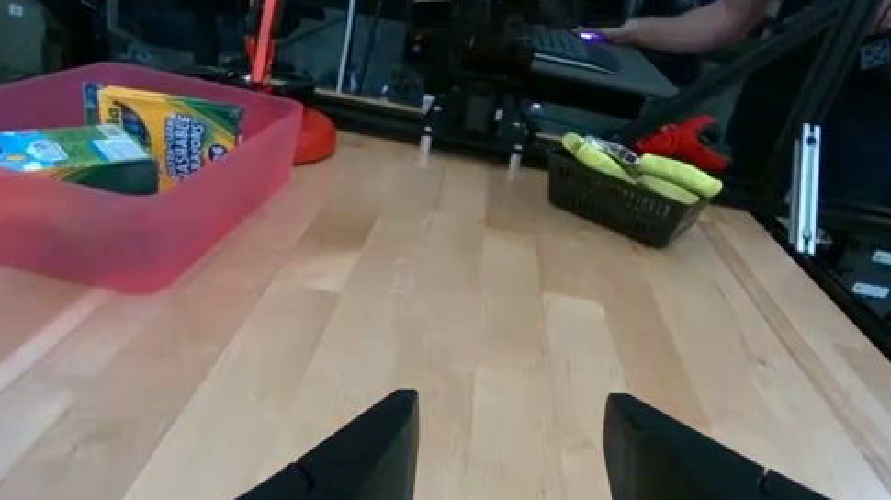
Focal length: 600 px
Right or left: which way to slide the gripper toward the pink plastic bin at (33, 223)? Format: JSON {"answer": "left"}
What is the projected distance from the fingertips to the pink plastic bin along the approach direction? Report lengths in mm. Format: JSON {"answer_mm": 234}
